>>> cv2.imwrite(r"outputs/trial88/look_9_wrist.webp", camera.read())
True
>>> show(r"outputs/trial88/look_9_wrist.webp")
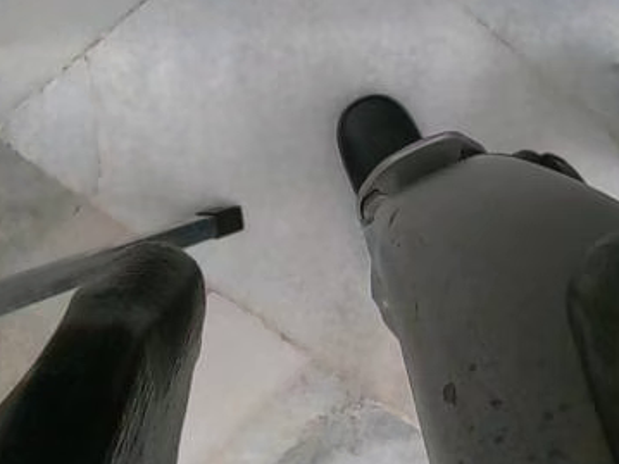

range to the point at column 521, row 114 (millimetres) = 563
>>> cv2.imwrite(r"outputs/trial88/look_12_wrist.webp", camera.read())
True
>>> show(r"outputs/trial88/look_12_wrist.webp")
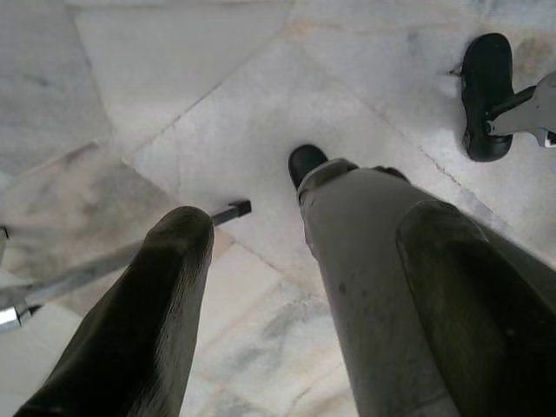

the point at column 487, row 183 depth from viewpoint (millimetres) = 583
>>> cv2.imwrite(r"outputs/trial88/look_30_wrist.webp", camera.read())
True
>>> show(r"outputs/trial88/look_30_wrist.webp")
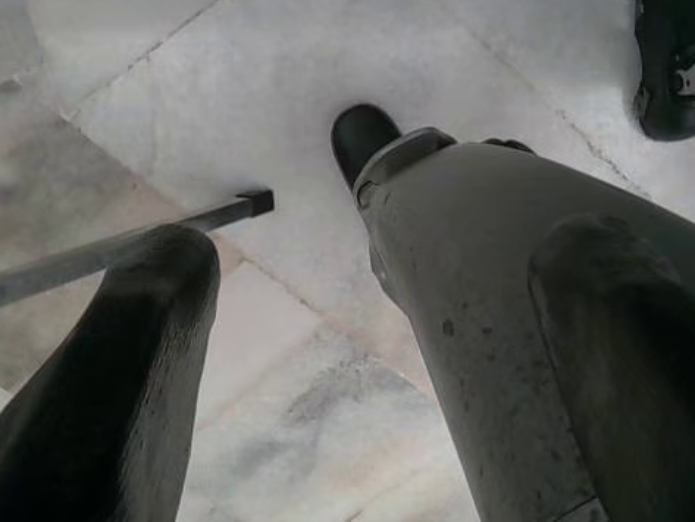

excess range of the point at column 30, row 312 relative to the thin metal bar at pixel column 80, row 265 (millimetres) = 204
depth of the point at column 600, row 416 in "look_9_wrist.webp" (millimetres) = 89
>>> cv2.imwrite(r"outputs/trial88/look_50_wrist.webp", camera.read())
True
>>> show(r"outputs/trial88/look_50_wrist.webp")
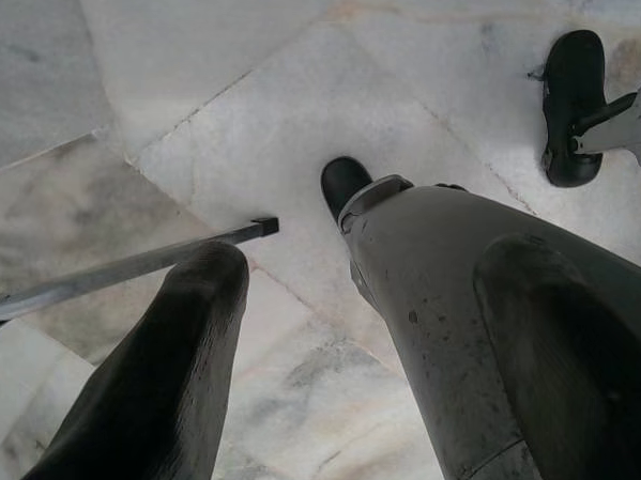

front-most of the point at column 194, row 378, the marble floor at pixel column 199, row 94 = point at column 194, row 378
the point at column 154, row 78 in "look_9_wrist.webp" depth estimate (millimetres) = 558
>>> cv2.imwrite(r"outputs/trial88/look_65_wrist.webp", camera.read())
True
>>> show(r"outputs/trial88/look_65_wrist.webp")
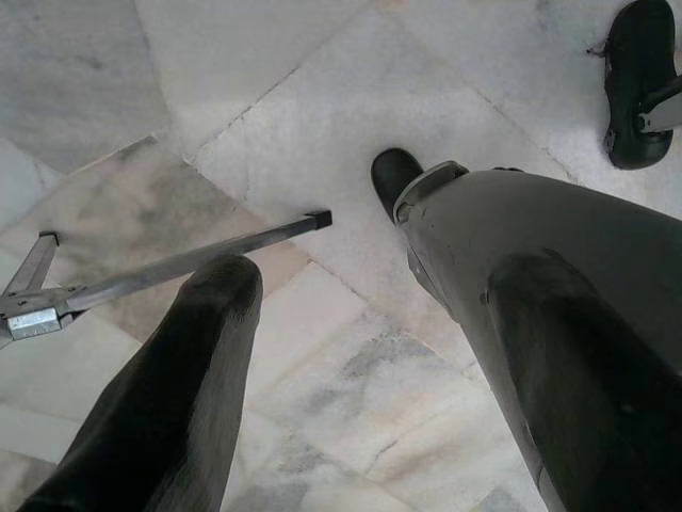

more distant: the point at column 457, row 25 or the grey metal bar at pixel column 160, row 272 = point at column 457, row 25
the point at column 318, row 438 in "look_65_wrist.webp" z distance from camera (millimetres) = 711
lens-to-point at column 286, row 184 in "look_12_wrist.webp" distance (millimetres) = 574
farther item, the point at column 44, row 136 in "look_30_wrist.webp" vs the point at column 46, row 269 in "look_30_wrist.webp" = point at column 44, row 136 in "look_30_wrist.webp"
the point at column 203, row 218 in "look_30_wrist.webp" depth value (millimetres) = 516
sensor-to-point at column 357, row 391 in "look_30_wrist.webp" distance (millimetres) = 662
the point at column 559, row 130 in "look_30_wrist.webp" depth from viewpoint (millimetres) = 574
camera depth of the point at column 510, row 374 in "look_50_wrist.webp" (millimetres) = 85
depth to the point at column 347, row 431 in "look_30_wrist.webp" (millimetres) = 680
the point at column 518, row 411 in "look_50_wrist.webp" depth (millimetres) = 81
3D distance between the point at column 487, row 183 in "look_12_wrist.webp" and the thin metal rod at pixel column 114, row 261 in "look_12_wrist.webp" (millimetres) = 583
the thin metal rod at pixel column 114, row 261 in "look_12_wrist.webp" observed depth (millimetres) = 380
